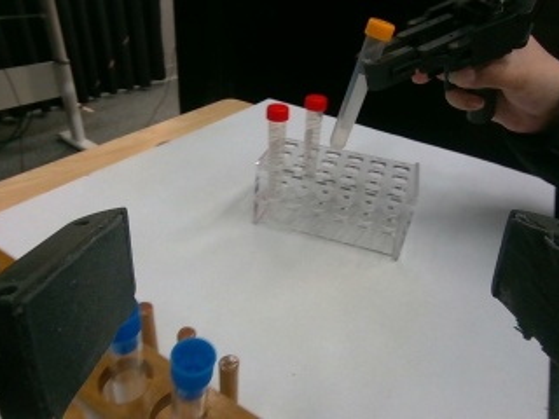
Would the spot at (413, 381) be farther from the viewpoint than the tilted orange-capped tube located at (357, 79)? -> No.
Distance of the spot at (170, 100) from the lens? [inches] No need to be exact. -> 95 in.
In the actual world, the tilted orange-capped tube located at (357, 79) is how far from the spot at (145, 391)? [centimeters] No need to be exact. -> 27 cm.
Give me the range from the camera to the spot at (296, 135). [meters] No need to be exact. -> 0.62 m.
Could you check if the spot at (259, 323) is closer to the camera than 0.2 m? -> No.
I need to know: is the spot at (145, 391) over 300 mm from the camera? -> No.
